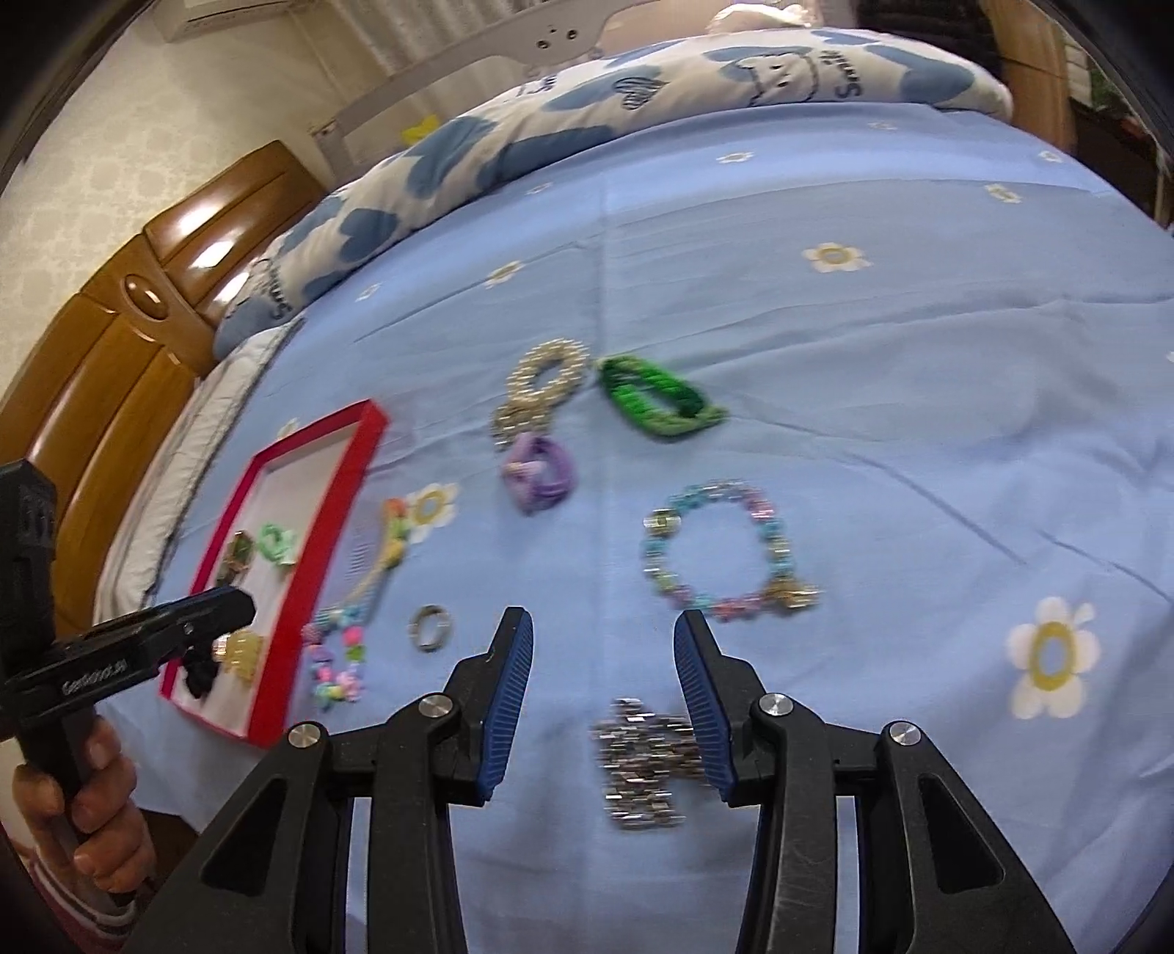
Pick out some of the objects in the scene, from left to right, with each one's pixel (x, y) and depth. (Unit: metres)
- green hair tie: [276, 544]; 0.293 m
- red box: [307, 482]; 0.359 m
- colorful beaded bracelet: [351, 615]; 0.237 m
- ring: [443, 628]; 0.211 m
- purple hair tie: [538, 473]; 0.230 m
- colorful beaded bracelet: [626, 379]; 0.257 m
- silver metal bracelet: [640, 750]; 0.146 m
- colorful beaded bracelet: [783, 591]; 0.161 m

